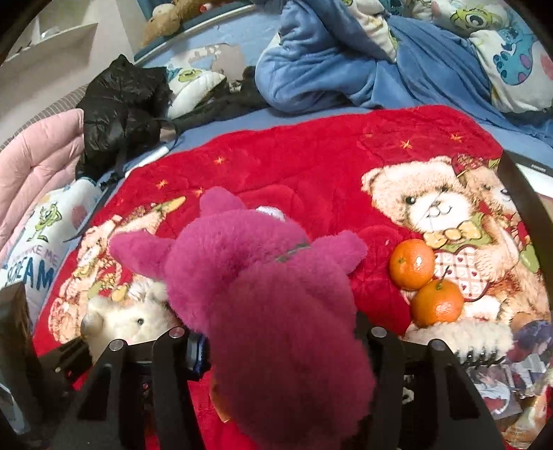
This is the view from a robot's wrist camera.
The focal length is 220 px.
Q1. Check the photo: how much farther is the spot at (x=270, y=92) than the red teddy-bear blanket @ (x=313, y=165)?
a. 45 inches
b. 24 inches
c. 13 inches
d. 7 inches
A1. d. 7 inches

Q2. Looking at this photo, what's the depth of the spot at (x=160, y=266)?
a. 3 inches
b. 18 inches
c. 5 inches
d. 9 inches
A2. c. 5 inches

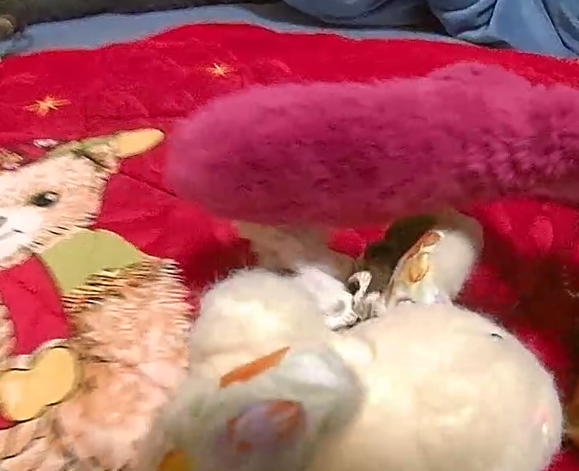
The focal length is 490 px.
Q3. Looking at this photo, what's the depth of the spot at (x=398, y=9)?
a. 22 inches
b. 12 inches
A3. a. 22 inches

